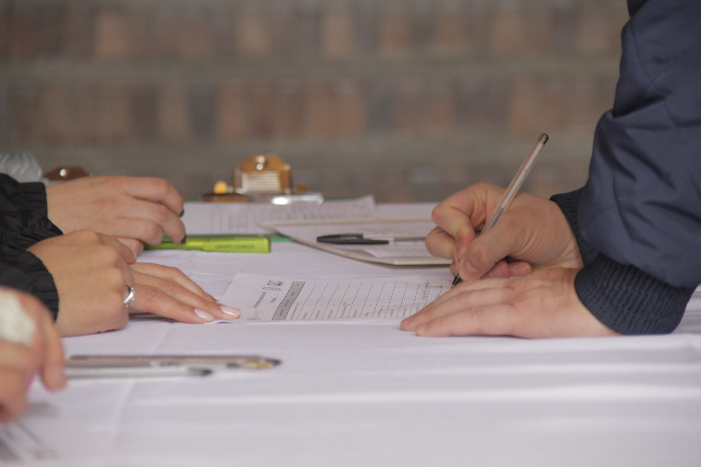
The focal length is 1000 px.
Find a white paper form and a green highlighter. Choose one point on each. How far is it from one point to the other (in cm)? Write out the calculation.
White paper form: pixel (328, 300), depth ≈ 84.6 cm
Green highlighter: pixel (217, 245), depth ≈ 104.6 cm
Difference across the image ≈ 12.8 cm
Depth difference = 104.6 − 84.6 = 20.0 cm
Total distance = √(difference across the image² + depth difference²) = √(12.8² + 20.0²) = 23.7 cm
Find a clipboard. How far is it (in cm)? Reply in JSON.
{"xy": [364, 227], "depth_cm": 115.3}
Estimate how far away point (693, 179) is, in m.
0.723
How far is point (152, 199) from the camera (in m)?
0.994
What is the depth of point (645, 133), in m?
0.734
